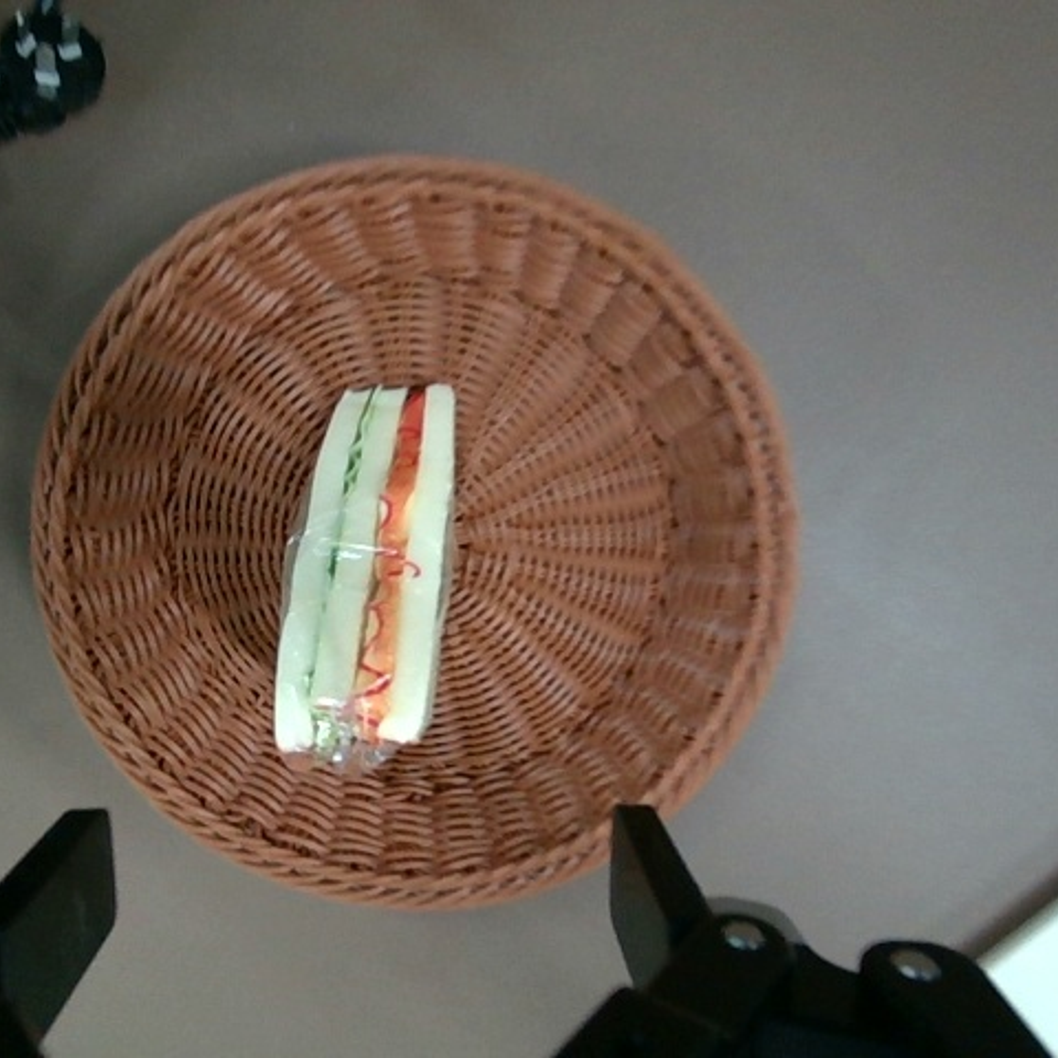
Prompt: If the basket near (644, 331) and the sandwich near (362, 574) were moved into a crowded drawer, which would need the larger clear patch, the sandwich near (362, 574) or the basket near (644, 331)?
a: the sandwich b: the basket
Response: b

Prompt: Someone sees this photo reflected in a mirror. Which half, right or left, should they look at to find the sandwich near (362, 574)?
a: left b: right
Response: b

